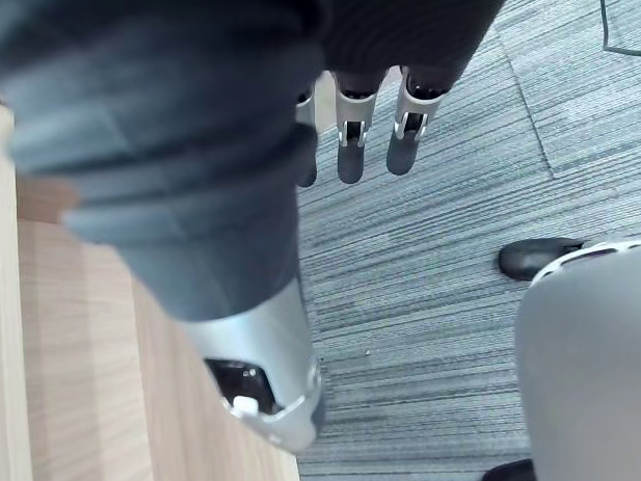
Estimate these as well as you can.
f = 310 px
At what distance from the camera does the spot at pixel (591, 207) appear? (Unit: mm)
508

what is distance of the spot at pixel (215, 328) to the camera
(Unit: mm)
67

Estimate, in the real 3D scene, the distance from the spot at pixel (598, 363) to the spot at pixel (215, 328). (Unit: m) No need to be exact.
0.11

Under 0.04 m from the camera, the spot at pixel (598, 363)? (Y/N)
N

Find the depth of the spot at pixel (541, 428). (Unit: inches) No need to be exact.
4

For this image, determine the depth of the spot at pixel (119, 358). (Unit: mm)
707

